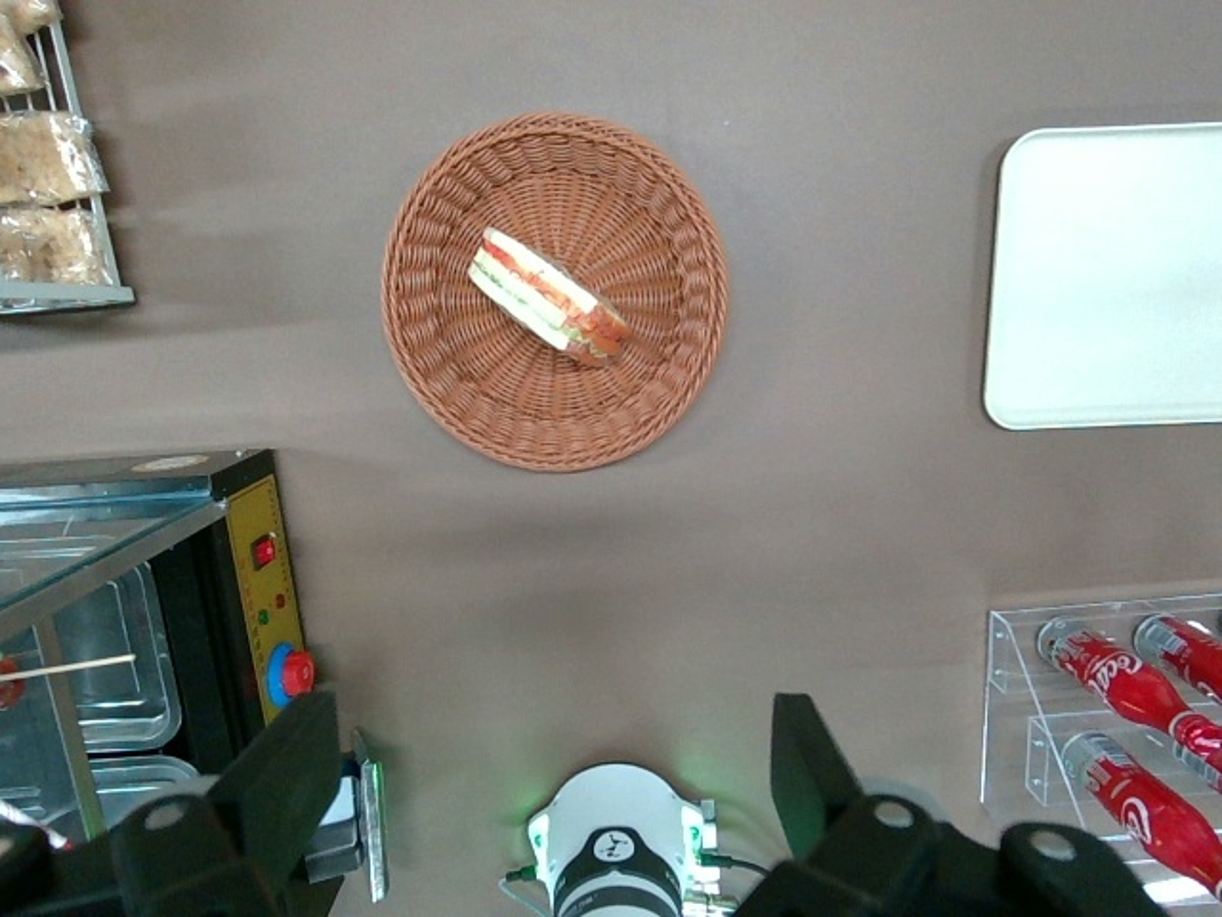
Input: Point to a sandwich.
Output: x=550, y=298
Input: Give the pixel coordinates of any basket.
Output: x=459, y=394
